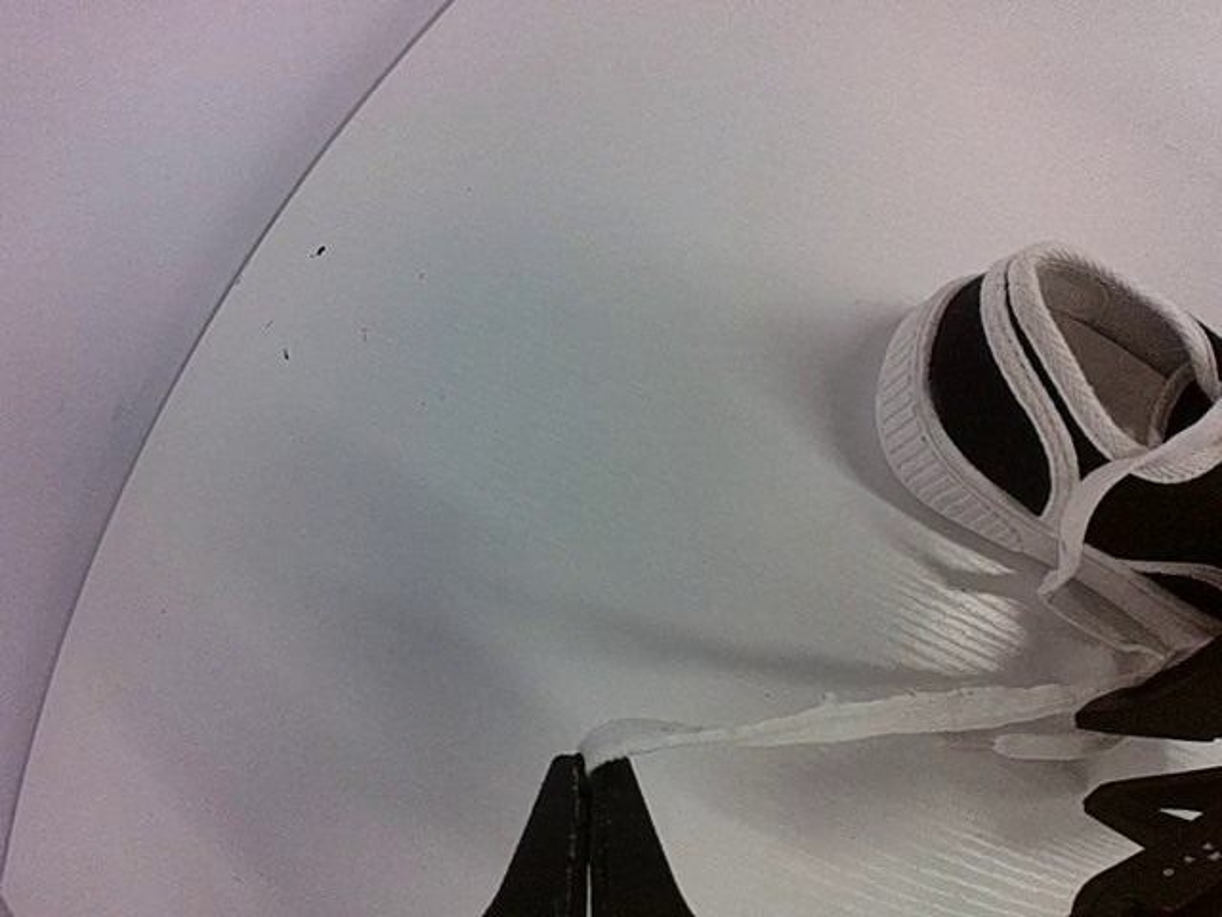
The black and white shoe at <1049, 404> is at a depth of 12.6 cm.
